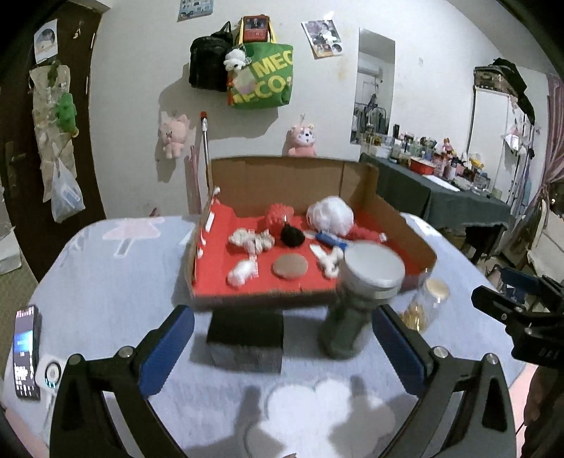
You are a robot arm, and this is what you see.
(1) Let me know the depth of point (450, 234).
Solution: 45.6 in
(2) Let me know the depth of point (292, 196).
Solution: 18.1 in
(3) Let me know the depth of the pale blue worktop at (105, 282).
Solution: 10.6 in
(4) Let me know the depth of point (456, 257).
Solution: 15.5 in
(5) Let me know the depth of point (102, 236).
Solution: 14.5 in
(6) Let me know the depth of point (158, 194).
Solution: 48.0 in
